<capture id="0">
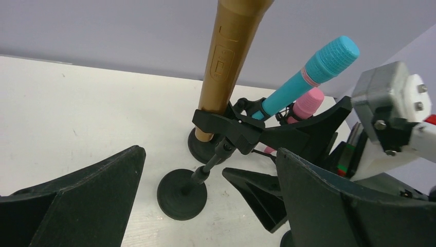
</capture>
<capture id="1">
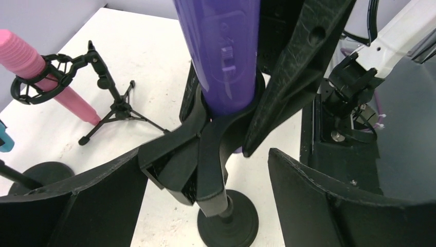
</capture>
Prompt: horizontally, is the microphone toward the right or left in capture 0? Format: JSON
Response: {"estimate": "right"}

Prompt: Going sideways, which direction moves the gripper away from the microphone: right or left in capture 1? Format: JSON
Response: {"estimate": "right"}

